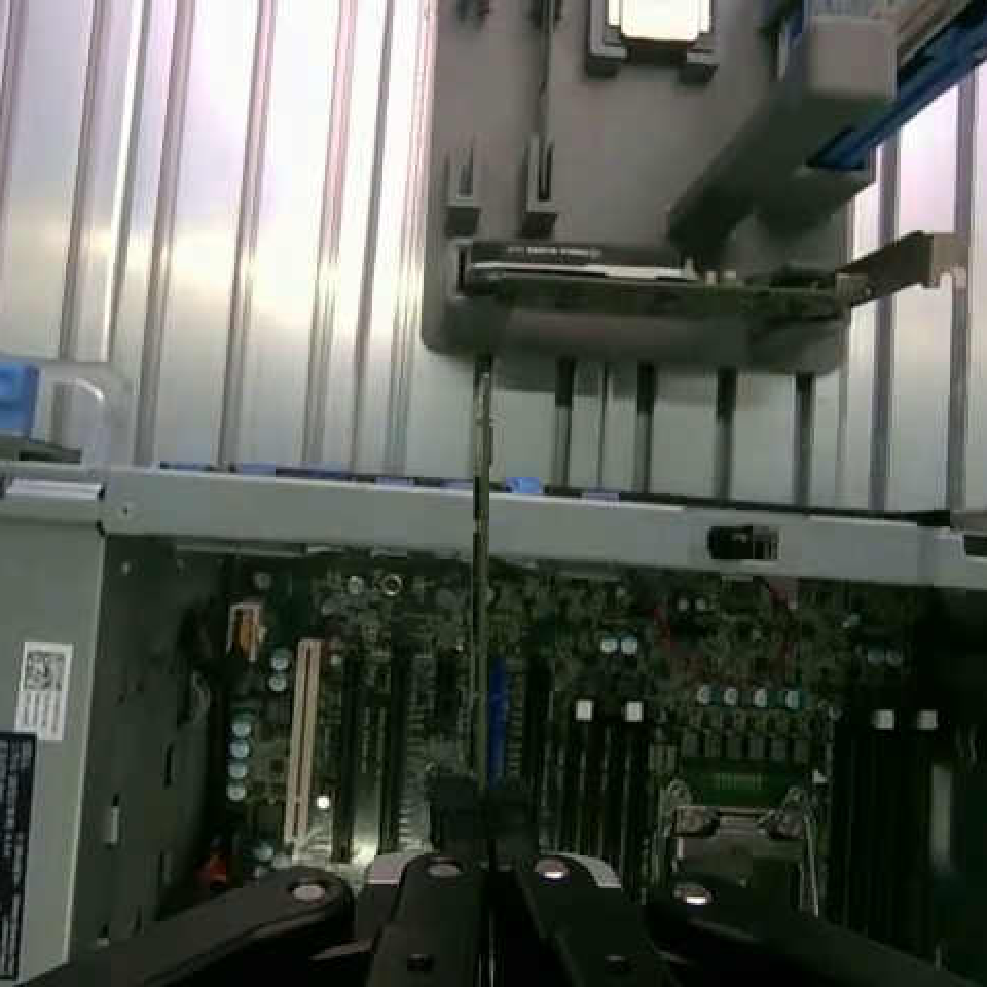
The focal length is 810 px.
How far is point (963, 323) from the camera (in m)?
0.406
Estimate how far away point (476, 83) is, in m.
0.391
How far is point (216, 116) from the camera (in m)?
0.391
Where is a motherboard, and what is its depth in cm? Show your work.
Position in the image: (698, 720)
Edges: (216, 710), (906, 757)
Apparent span = sqrt((906 - 216)^2 + (757 - 710)^2) = 692 px
Physical span: about 31.4 cm
Depth = focal length * physical span / apparent span = 810 * 31.4 / 692 = 36.8 cm
